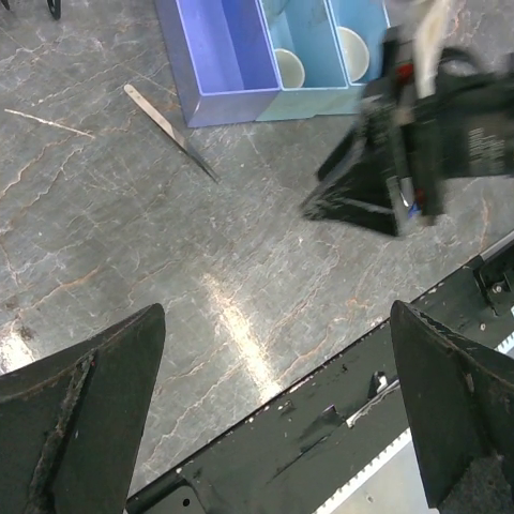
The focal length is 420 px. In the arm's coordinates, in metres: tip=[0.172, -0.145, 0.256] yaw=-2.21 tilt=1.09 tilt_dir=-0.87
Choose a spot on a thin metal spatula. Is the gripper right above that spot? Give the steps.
Thin metal spatula: at (133, 93)
Spot straight below the gripper: (168, 320)
Offset right in the picture ≈ -0.042 m
Offset up in the picture ≈ 0.208 m
Picture right, in the arm's axes = (cos(yaw), sin(yaw)) = (cos(-2.21), sin(-2.21)) = (-0.597, -0.803)
Picture up, in the arm's axes = (-sin(yaw), cos(yaw)) = (0.803, -0.597)
Move = offset right · picture right + offset up · picture up = -0.042 · (-0.597, -0.803) + 0.208 · (0.803, -0.597) = (0.192, -0.090) m
New position = tip + move = (0.172, -0.145) + (0.192, -0.090) = (0.364, -0.235) m
Distance to move = √(0.192² + (-0.090)²) = 0.212 m
Lined up (within 0.02 m)? 0.212 ≥ 0.02, so no
